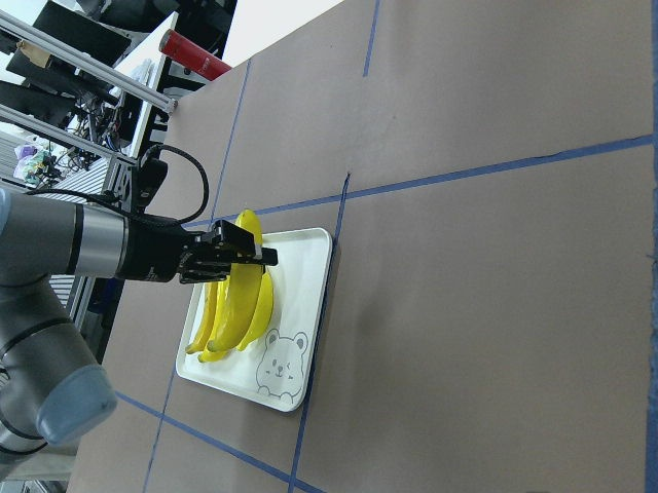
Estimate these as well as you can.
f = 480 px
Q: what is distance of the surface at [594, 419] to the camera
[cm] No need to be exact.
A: around 39 centimeters
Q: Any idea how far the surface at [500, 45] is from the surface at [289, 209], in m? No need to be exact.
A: around 0.40 meters
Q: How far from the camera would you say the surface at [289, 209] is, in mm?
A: around 807 millimeters
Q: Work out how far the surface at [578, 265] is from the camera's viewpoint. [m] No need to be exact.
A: around 0.44 meters
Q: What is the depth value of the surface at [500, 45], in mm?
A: around 578 millimeters
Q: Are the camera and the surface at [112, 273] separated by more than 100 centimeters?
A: nope
